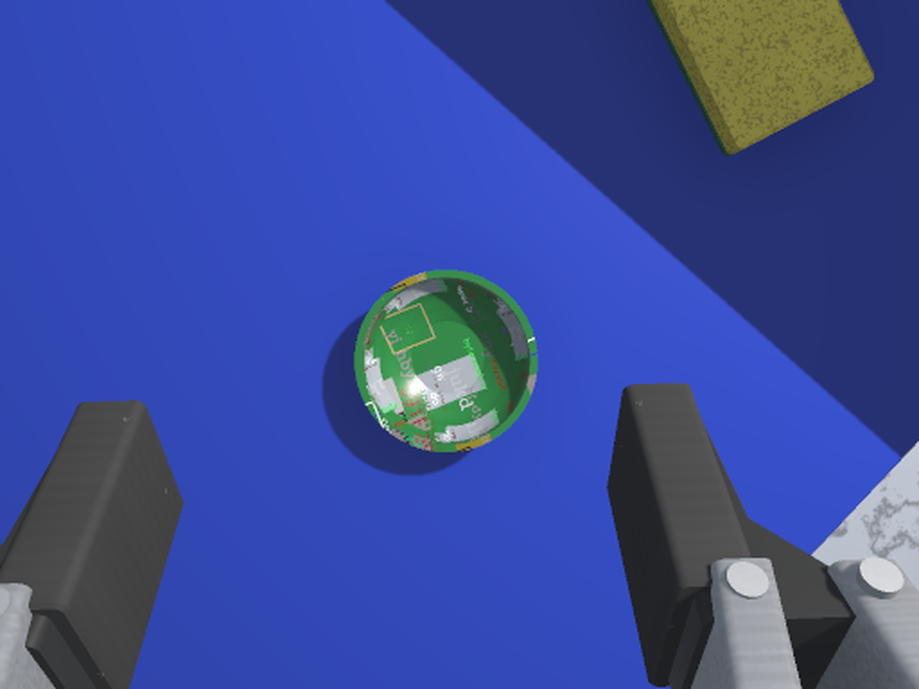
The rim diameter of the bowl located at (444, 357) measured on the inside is 82 millimeters.
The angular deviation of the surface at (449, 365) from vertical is 90 deg.
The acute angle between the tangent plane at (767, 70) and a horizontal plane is 0 deg.
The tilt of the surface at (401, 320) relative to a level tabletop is 37 deg.
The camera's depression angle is 86 deg.
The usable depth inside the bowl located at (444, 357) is 23 millimeters.
